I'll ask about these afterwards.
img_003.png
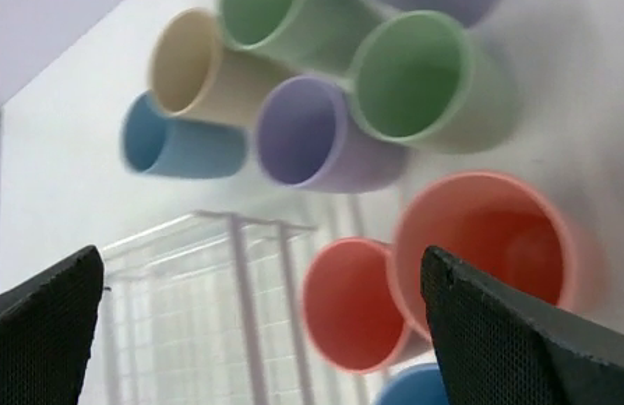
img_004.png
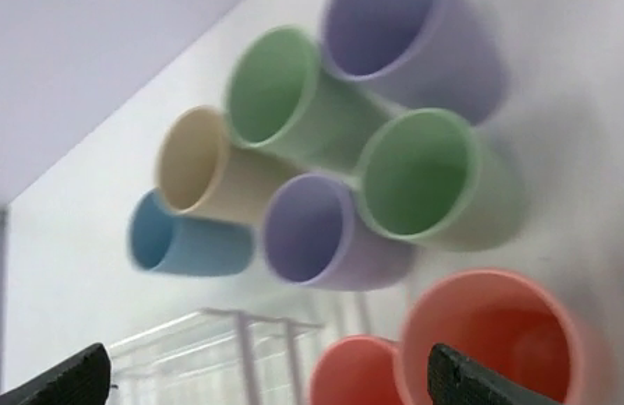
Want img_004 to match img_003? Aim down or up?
Down
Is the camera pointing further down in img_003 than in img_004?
Yes
